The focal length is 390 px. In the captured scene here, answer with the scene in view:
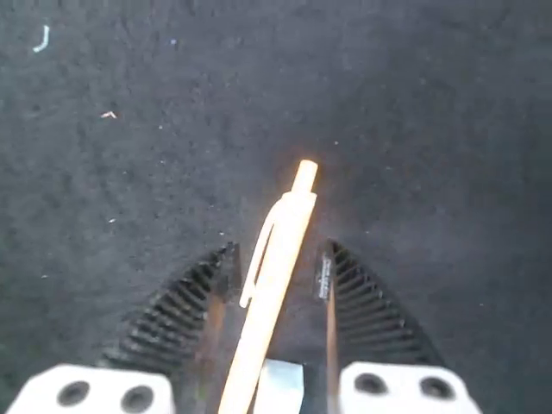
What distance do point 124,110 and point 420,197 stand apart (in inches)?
4.08

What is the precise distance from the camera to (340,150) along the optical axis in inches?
5.12

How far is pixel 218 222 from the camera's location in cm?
14.0

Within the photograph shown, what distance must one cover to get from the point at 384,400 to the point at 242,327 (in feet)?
0.28

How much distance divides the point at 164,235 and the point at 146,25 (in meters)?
0.07

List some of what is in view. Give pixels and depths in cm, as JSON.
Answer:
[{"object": "yellow pen", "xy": [274, 258], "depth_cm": 12.3}]

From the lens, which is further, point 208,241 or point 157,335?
point 208,241

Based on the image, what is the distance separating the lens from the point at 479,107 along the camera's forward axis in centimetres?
12.3

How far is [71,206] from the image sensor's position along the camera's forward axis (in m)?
0.14

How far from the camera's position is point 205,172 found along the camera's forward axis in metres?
0.14

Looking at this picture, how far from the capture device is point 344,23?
11.8 cm

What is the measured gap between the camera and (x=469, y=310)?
0.14m

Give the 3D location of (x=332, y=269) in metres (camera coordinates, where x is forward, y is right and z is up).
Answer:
(0.115, 0.018, -0.020)

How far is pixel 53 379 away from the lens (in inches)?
2.93

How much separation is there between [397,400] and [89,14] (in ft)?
0.44

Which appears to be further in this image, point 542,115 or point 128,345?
point 542,115

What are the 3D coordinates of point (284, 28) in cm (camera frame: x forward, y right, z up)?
(12.0, 0.4, 5.3)

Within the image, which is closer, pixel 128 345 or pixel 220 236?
pixel 128 345
